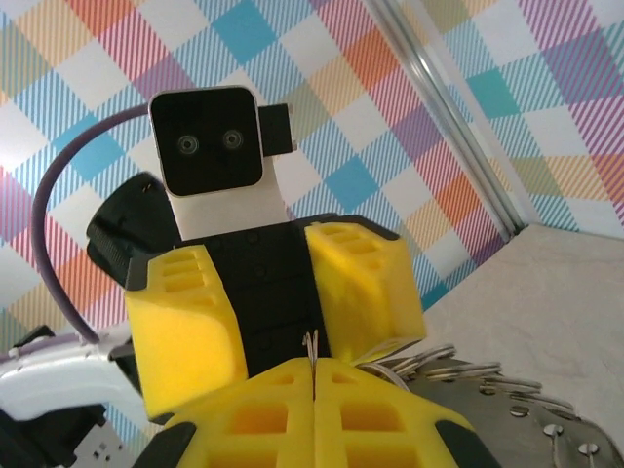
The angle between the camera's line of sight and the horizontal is 16°.
